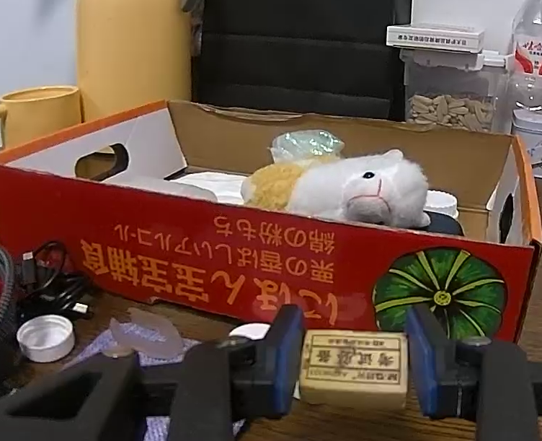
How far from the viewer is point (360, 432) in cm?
20.6

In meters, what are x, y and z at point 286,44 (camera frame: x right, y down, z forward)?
(0.015, -0.212, 0.625)

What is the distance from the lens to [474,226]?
40.1cm

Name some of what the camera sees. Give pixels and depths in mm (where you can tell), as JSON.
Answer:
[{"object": "thin black cable", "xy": [59, 284]}, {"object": "red cardboard box", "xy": [181, 247], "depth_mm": 269}, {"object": "plush sheep", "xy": [354, 186], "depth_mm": 289}, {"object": "small tan eraser", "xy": [354, 370], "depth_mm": 122}]

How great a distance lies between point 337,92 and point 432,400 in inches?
21.74

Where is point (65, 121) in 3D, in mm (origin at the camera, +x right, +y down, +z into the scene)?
(-225, -102, 545)

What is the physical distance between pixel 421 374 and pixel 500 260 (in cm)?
12.2

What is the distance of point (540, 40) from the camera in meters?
0.55

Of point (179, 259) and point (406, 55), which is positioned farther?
point (406, 55)

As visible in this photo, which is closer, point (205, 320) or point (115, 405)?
point (115, 405)

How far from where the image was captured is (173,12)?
1.830 ft

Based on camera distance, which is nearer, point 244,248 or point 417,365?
point 417,365

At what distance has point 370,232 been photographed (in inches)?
8.87

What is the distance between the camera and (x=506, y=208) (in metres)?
0.33

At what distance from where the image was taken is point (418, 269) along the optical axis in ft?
0.73

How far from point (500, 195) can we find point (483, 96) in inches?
8.28

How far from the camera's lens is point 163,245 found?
0.27 metres
